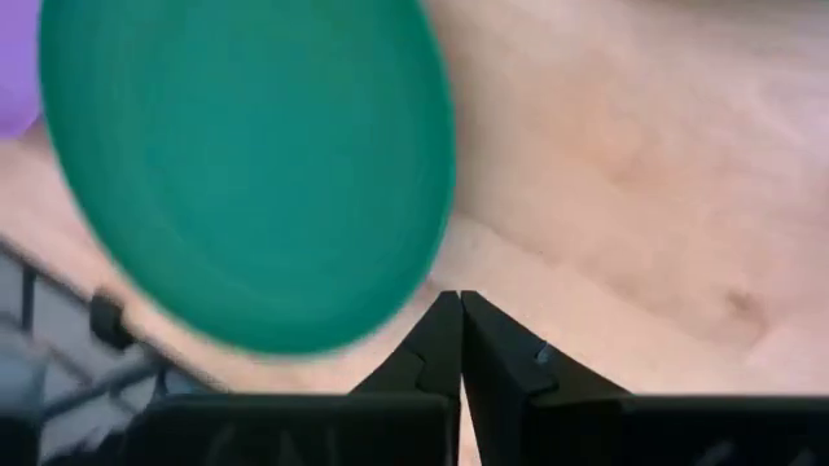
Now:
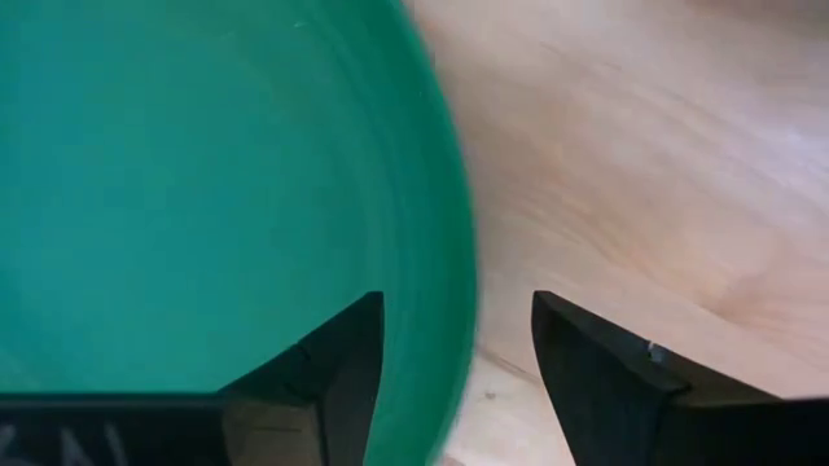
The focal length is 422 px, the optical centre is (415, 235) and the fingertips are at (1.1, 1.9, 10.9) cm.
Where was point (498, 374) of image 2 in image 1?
[483, 232]
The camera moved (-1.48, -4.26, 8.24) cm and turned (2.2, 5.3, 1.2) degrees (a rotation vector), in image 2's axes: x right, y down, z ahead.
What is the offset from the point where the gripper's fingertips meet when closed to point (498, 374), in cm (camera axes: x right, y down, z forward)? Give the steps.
Same point in image 1: (483, 232)
Lens distortion: small
With the camera's turn undone = (483, 232) rotated by (-2.2, -5.3, -1.2) degrees = (444, 247)
Disparity in y = 247 - 374 = -127 px
Pixels from centre = 247 - 235 = 12 px
Depth = (focal length * move down - pixels from centre * move ahead) / disparity = (422 * (-4.26) - 12 * 8.24) / (-127) = (-1797.72 - 98.88) / (-127) = -1896.6 / (-127) = 14.9 cm
Right of the camera = (x - centre x) * depth / focal length = (498 - 415) * 14.9 / 422 = 2.9 cm
Down from the camera = (y - centre y) * depth / focal length = (374 - 235) * 14.9 / 422 = 4.9 cm
From the fingertips = (right, down, depth) - fingertips = (2.9, 4.9, 14.9) - (1.1, 1.9, 10.9) = (1.8, 3.0, 4.0) cm
Between the fingers? no
